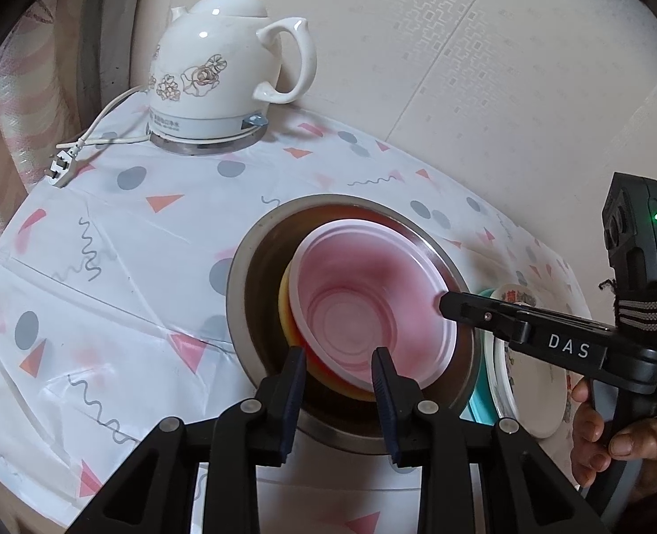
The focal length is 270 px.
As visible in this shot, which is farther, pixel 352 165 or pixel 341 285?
pixel 352 165

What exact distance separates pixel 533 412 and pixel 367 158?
0.378 metres

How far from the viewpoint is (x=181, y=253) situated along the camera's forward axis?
0.611 ft

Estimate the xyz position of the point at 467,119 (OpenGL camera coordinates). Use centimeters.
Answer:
(21.7, 24.0, -34.9)

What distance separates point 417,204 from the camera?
0.332 m

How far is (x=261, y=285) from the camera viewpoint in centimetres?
14.8

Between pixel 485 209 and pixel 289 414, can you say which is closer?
pixel 289 414

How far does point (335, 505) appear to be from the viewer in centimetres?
12.7

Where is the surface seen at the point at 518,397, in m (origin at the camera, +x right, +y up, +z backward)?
(0.195, -0.131, -0.207)

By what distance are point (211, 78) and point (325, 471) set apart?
0.323 m

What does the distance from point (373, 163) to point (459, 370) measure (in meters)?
0.282

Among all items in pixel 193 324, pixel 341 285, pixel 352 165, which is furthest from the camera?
pixel 352 165

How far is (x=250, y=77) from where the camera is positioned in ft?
0.684

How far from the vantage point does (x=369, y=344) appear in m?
0.194

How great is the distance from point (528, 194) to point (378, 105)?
352mm

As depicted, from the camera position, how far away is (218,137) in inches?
9.80

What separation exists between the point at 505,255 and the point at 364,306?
296 mm

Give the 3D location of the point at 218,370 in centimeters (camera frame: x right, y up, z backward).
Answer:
(-7.0, -6.4, -15.4)

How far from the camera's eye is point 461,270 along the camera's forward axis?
29.4 cm

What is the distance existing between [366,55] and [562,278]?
56.8 cm

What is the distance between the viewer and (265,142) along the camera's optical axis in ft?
0.968

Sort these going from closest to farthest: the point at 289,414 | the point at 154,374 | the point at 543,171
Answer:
the point at 289,414 < the point at 154,374 < the point at 543,171
